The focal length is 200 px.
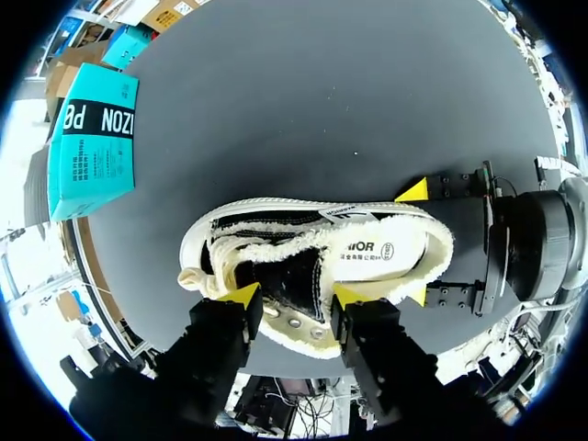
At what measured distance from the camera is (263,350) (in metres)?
0.235

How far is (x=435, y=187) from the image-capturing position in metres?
0.135

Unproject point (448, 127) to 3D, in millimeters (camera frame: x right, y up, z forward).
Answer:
(163, 95, 143)

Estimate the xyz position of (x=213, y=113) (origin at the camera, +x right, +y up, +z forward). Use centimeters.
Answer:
(-9.7, 12.1, 19.1)

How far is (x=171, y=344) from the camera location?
297 mm

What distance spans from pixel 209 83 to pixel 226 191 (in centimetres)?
14.7

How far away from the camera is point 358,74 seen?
154 mm

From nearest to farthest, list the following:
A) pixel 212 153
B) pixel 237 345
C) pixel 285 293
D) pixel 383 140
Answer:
pixel 237 345, pixel 285 293, pixel 383 140, pixel 212 153

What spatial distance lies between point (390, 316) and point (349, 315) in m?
0.018

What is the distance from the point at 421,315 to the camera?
0.181 m

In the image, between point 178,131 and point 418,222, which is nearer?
point 418,222

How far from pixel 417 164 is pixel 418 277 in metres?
0.107

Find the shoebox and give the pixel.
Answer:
[93, 152]

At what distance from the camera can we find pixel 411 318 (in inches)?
7.25

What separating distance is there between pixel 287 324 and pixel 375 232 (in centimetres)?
9.3

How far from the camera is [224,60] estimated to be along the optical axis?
177mm

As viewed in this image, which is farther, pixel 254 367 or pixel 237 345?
pixel 254 367

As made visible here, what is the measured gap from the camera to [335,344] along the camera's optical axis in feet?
0.317
